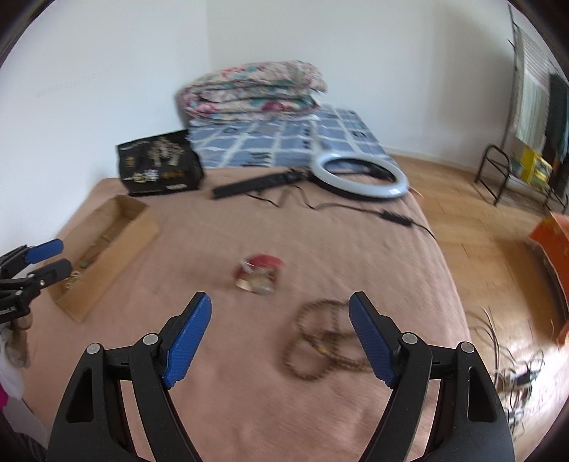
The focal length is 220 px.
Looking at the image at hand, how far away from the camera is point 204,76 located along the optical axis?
852 millimetres

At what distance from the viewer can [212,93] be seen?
91.0cm

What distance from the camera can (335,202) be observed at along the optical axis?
0.43 meters

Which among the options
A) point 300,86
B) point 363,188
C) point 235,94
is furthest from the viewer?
point 235,94

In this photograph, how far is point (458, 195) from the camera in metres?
1.04

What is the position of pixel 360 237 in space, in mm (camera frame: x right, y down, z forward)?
(137, 1, 356)

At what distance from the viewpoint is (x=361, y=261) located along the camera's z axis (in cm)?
31.8

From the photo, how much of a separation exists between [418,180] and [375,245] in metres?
1.15

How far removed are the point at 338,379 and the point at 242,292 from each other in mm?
167

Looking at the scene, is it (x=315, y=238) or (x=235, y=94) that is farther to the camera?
(x=235, y=94)

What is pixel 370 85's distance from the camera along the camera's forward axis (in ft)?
3.73

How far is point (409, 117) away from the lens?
1225 millimetres

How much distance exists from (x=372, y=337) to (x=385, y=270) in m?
0.25

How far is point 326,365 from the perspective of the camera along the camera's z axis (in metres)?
0.21

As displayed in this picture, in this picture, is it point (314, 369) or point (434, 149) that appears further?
point (434, 149)

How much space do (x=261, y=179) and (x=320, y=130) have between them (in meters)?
0.55

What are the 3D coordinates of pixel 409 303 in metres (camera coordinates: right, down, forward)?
(0.180, 0.093, 0.255)
